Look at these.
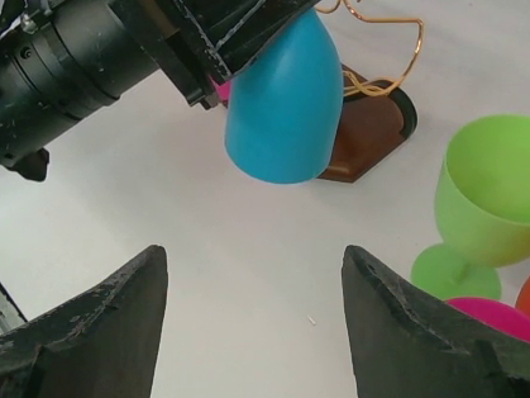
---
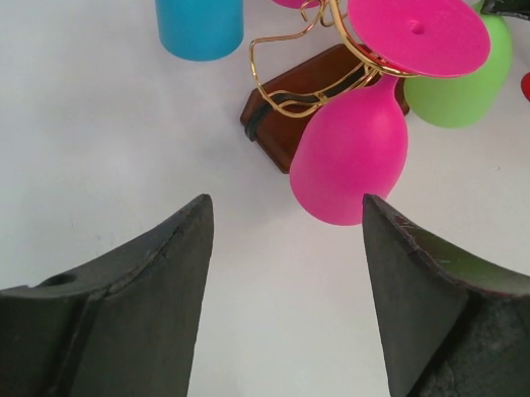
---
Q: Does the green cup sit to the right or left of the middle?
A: right
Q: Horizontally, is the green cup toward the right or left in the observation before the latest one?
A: right
